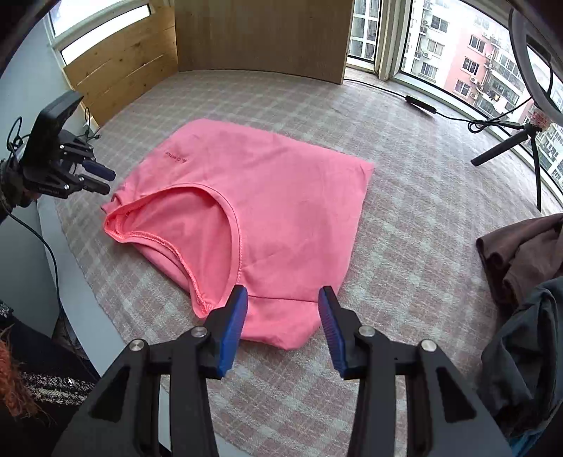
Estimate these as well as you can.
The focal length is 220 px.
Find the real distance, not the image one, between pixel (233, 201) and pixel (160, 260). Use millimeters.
104 mm.
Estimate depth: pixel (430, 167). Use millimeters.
252 mm.
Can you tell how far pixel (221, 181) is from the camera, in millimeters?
240 mm.
